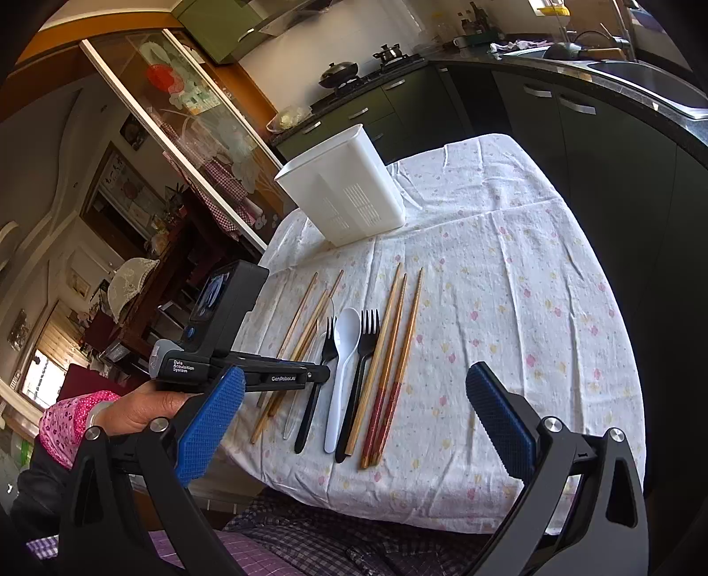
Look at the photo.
> What's the camera depth reading for the white slotted utensil holder at (349, 195)?
14.4 inches
> depth from camera for the table at (531, 265)
9.5 inches
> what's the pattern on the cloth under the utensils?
small scattered pink and yellow motifs
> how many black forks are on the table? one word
two
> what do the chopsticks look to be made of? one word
wood
